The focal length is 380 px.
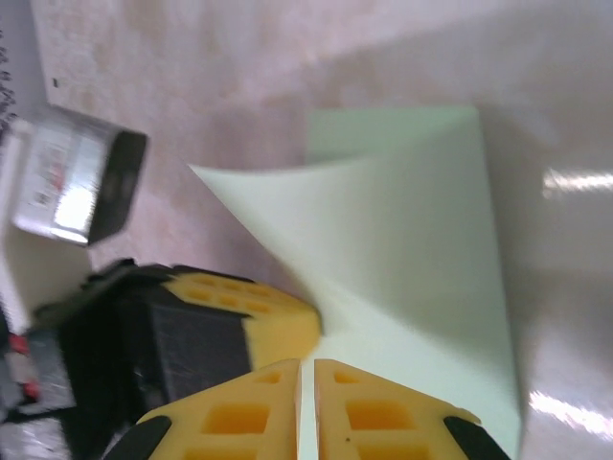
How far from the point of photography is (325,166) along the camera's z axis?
0.470 ft

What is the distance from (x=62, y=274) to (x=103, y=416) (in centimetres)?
5.7

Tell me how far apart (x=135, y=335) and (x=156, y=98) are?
0.584 feet

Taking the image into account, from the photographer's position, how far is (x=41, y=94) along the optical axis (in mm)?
536

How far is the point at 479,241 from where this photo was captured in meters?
0.106

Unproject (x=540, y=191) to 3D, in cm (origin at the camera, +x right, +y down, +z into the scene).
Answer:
(5.8, -1.1, 9.3)

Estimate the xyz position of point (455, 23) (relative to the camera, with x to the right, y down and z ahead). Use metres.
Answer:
(0.041, -0.058, 0.102)

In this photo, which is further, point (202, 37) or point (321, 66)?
point (202, 37)

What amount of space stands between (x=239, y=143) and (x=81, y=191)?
0.089 m

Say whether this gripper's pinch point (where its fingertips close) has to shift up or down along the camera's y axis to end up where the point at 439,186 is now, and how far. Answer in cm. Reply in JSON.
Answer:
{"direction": "up", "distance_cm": 4.9}

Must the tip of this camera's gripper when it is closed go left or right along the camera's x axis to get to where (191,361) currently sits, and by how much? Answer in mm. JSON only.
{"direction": "left", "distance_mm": 40}

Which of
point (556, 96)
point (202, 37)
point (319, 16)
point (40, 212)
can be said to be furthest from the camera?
point (202, 37)

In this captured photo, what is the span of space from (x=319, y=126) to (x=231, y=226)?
0.083 meters

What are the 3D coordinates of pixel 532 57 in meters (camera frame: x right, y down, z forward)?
(0.054, -0.042, 0.090)

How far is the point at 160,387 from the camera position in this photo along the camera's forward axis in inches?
5.00

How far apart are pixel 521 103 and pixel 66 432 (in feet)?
0.478

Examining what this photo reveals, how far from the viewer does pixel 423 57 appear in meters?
0.110

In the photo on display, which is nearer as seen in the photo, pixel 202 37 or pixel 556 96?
pixel 556 96

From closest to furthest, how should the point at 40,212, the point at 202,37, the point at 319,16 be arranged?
the point at 40,212 → the point at 319,16 → the point at 202,37

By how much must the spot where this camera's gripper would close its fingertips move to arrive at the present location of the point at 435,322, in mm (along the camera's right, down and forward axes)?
(40, -8, 25)

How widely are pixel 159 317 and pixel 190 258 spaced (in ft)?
0.398

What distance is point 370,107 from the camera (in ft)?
0.414

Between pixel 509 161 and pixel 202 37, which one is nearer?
pixel 509 161

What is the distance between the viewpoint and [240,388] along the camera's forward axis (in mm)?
73

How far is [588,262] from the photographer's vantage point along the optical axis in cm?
8.8

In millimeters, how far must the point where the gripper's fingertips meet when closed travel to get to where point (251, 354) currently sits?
41

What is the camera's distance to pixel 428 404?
0.067 meters
